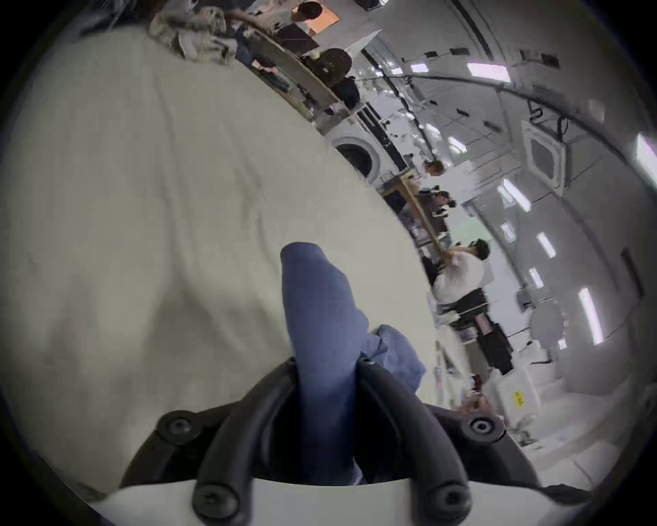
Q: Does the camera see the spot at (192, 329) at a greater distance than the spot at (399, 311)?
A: No
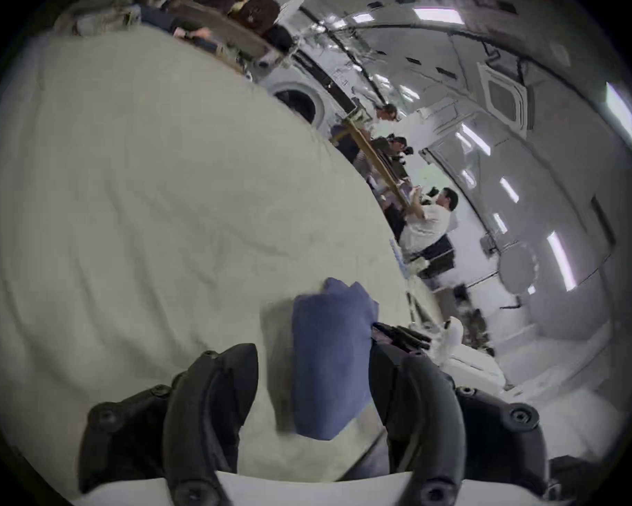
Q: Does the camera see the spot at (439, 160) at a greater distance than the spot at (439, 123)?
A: Yes
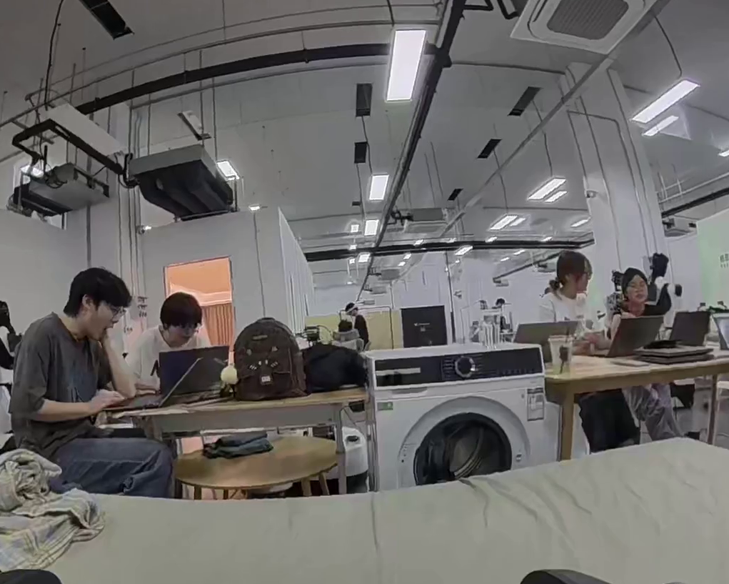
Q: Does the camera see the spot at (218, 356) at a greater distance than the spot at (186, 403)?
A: Yes
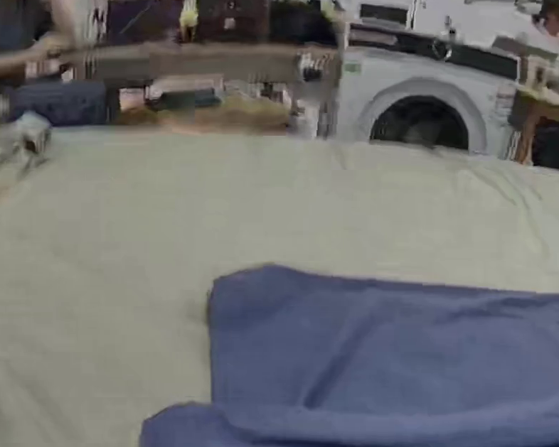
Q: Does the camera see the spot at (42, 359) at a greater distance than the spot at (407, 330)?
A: No
